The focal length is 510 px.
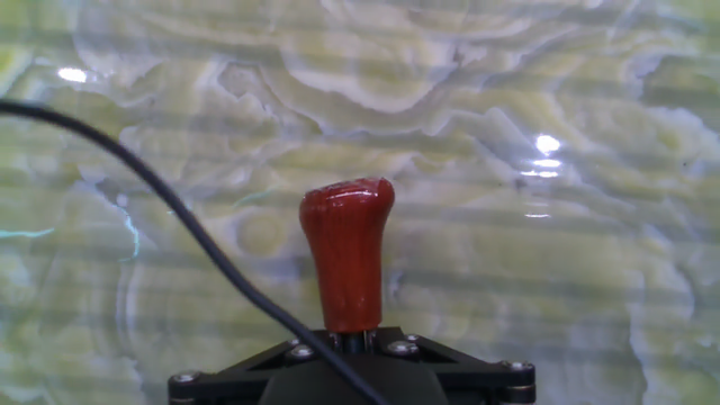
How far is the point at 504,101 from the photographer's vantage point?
29.1 cm

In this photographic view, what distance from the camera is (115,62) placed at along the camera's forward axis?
282 millimetres

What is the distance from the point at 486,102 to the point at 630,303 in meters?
0.148

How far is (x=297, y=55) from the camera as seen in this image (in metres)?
0.285

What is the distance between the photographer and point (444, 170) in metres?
0.294

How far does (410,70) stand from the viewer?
0.944 feet

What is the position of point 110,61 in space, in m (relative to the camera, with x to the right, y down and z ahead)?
(-0.139, -0.076, 0.282)

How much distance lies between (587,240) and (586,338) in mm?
60

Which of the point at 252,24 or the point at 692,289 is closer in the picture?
the point at 252,24

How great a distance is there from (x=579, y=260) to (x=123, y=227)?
267mm

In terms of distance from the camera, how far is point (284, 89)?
287mm

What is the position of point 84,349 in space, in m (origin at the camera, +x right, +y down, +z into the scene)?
(-0.163, 0.089, 0.299)

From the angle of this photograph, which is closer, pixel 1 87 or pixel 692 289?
pixel 1 87

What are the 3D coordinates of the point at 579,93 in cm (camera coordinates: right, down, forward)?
(12.4, -6.0, 29.2)

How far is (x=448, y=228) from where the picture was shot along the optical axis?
29.8 cm

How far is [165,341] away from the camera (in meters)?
0.300

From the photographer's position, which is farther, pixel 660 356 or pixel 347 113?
pixel 660 356

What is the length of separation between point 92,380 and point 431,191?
22.9 centimetres

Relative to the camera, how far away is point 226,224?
11.57 inches

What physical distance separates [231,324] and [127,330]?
60 millimetres

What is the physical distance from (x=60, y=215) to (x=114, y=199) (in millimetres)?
32
